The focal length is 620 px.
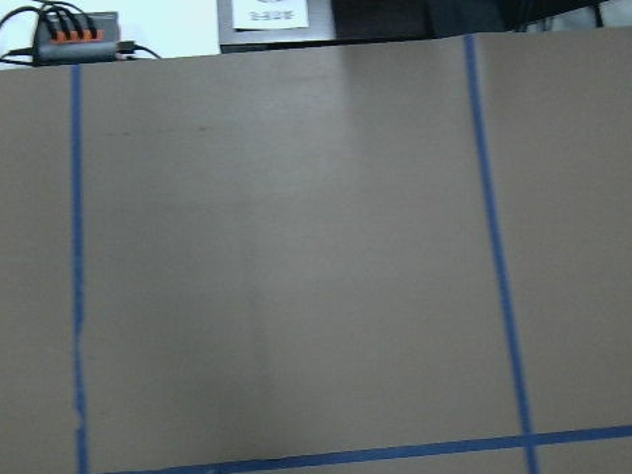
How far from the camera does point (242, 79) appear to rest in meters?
0.631

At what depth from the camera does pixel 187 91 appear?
628 millimetres

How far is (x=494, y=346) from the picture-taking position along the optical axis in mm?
576

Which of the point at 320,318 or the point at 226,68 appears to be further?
the point at 226,68

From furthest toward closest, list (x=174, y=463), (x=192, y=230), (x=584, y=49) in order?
(x=584, y=49)
(x=192, y=230)
(x=174, y=463)

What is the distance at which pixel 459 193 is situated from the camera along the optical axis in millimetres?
606

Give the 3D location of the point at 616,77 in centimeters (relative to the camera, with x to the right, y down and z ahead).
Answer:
(30.0, -15.9, 63.2)

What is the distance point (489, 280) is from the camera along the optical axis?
589mm

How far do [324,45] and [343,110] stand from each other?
0.100m

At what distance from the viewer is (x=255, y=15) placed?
0.682m

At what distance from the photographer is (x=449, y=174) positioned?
2.002 feet

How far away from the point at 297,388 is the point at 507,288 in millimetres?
216

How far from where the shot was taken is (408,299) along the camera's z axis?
1.918 ft

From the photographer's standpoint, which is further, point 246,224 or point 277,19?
point 277,19

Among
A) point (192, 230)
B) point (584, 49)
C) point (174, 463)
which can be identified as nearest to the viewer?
point (174, 463)

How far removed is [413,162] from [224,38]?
25.0 cm

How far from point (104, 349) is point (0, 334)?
100 millimetres

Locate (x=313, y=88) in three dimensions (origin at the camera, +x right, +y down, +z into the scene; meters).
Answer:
(-0.002, -0.149, 0.628)

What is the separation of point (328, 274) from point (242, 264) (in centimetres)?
8.3

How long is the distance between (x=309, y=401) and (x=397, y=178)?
0.745ft

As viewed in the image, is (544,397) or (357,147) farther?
(357,147)

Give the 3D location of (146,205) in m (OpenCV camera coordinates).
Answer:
(-0.165, -0.030, 0.603)

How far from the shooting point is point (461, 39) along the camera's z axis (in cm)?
64.3
